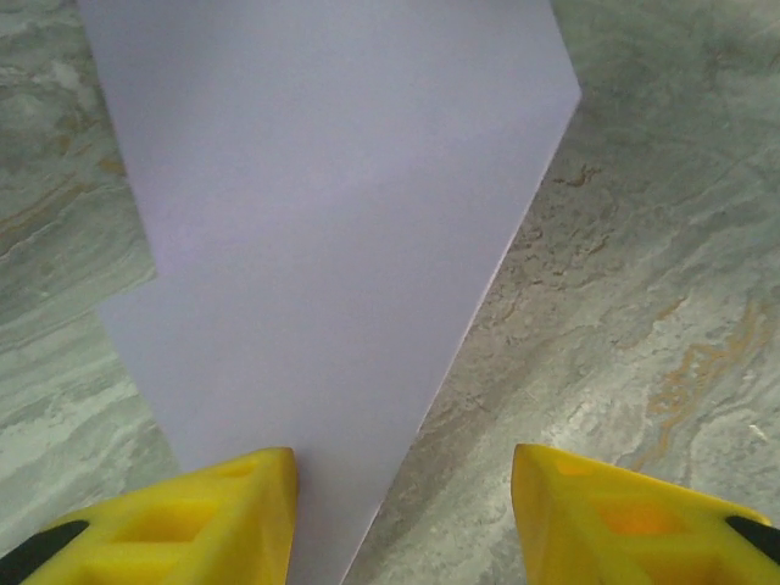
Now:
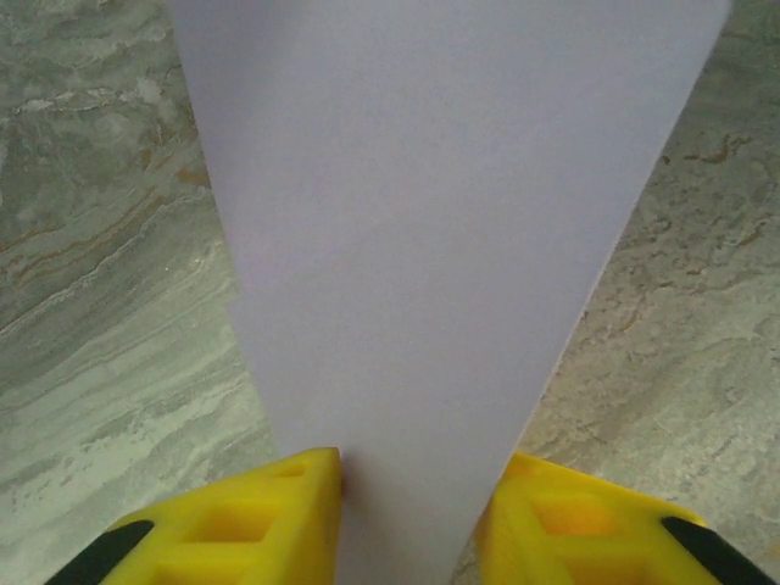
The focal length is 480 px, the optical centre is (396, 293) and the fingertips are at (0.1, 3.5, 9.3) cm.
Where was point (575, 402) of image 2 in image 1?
[466, 378]
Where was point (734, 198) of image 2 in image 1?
[588, 215]
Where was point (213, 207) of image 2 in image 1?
[132, 198]
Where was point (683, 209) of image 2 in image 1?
[551, 222]
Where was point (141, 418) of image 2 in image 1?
[60, 402]
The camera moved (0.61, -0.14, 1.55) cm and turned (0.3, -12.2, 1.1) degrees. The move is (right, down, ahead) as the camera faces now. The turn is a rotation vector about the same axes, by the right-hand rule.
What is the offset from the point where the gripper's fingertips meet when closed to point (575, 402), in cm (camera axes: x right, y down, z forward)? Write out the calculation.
In image 1: (466, 378)
Lens distortion: small
Corrected for the turn = (466, 378) rotated by (-0.3, 12.2, -1.1) degrees = (577, 383)
Shift in y = 383 - 402 = -19 px
Pixels from centre = 383 - 293 = 90 px
Depth = (focal length * move down - pixels from centre * move ahead) / shift = (480 * (-0.14) - 90 * 1.55) / (-19) = (-67.2 - 139.5) / (-19) = -206.7 / (-19) = 10.9 cm
Right of the camera = (x - centre x) * depth / focal length = (575 - 396) * 10.9 / 480 = 4.1 cm
Down from the camera = (y - centre y) * depth / focal length = (402 - 293) * 10.9 / 480 = 2.5 cm
Offset = (right, down, depth) - fingertips = (4.1, 2.5, 10.9) - (0.1, 3.5, 9.3) = (4.0, -1.0, 1.6) cm
Between the fingers? no
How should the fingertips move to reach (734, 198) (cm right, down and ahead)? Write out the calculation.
In image 1: (588, 215)
Lens distortion: small, but there's too little parallax to triangulate reliably
Depth: about 11.2 cm
Right of the camera = (x - centre x) * depth / focal length = (734 - 396) * 11.2 / 480 = 7.9 cm
Down from the camera = (y - centre y) * depth / focal length = (198 - 293) * 11.2 / 480 = -2.2 cm
Offset = (right, down, depth) - fingertips = (7.9, -2.2, 11.2) - (0.1, 3.5, 9.3) = (7.8, -5.7, 1.9) cm
Between the fingers? no
